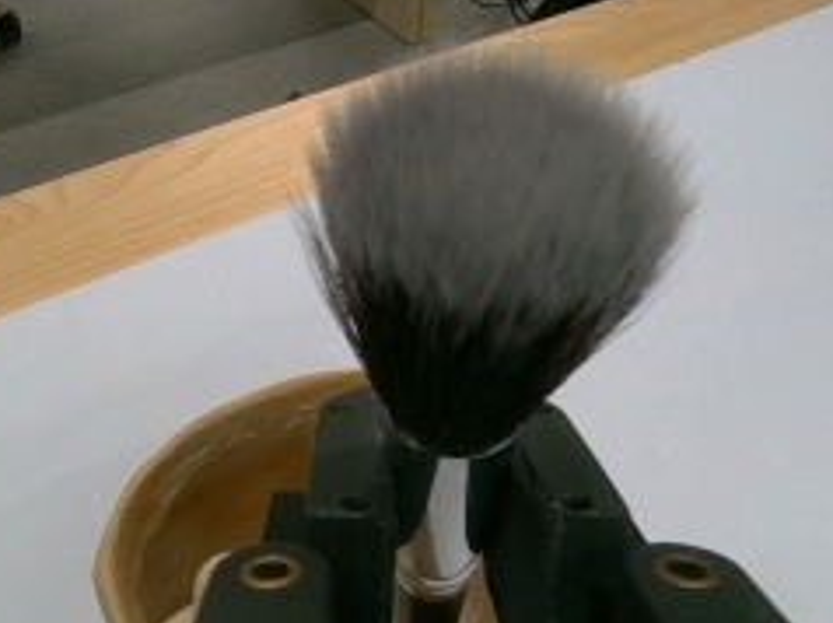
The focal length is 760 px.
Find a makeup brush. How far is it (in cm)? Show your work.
Position in the image: (495, 225)
Edge pixels: (422, 65), (570, 371)
Size in the image = √((570 - 422)² + (371 - 65)²) = 340 px
Physical size ≈ 3.2 cm
Depth = focal length × physical size / size in the image = 760 × 3.2 / 340 = 7.2 cm
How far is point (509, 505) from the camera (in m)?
0.089
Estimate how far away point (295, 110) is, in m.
0.381
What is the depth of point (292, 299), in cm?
27.3
